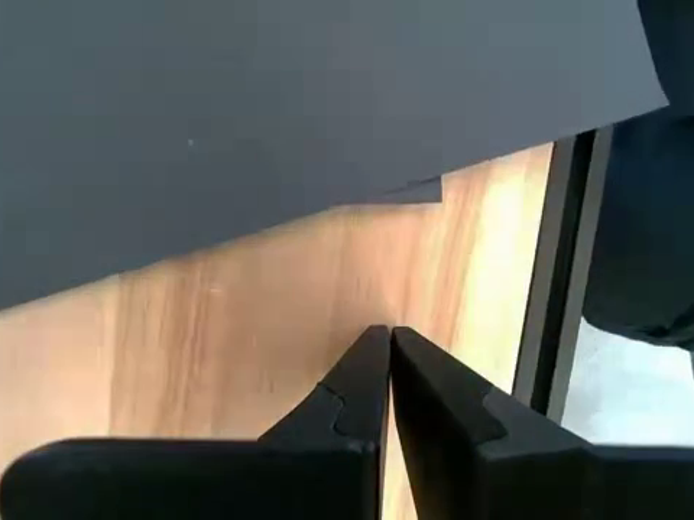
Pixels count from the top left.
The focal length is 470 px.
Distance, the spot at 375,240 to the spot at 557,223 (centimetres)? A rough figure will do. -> 5 centimetres.
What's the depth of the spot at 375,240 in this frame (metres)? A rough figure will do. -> 0.11 metres.
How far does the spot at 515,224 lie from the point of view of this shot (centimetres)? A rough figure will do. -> 12 centimetres.
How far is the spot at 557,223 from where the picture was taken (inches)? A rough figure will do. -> 5 inches.
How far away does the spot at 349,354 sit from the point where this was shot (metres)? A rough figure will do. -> 0.08 metres.
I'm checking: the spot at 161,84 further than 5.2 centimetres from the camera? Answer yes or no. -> Yes.
